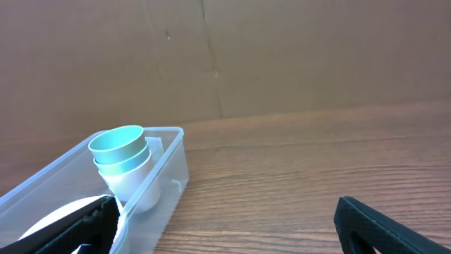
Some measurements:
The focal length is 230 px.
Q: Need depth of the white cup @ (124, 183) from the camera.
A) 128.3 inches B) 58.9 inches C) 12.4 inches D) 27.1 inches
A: C) 12.4 inches
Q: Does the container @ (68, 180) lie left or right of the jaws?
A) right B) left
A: B) left
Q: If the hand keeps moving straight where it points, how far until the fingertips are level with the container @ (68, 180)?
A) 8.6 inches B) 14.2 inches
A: A) 8.6 inches
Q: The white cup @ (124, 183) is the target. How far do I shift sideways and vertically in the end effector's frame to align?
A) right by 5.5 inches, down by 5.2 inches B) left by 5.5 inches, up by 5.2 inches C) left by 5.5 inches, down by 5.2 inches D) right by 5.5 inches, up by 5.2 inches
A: C) left by 5.5 inches, down by 5.2 inches
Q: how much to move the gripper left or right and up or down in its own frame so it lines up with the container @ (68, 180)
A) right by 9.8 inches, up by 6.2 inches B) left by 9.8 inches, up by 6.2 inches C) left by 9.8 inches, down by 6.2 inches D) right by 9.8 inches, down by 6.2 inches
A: C) left by 9.8 inches, down by 6.2 inches
